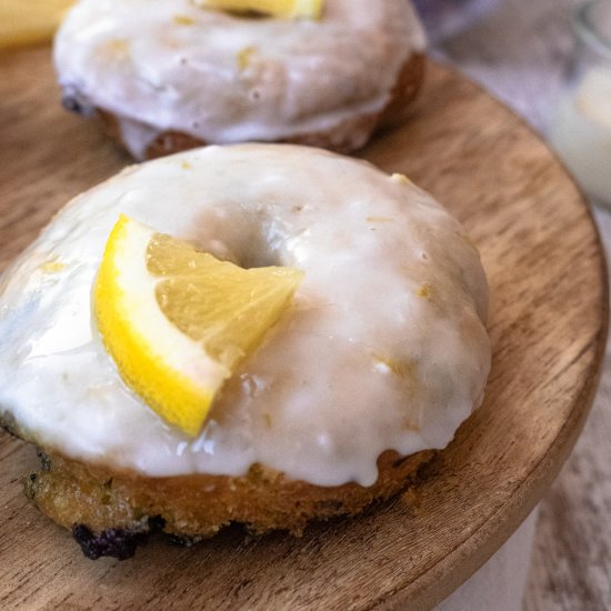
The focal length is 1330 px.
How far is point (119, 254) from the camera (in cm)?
22.3
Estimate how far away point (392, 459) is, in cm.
22.7
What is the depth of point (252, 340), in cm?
21.8
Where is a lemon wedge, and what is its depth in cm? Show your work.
Pixel: (182, 317)
Edge pixels: (104, 254), (238, 363)
Size in the image = √((238 - 104)² + (363 - 254)²) = 173 px
Physical size ≈ 2.8 cm
Distance from the camera = focal length · physical size / size in the image = 1330 · 2.8 / 173 = 21.5 cm
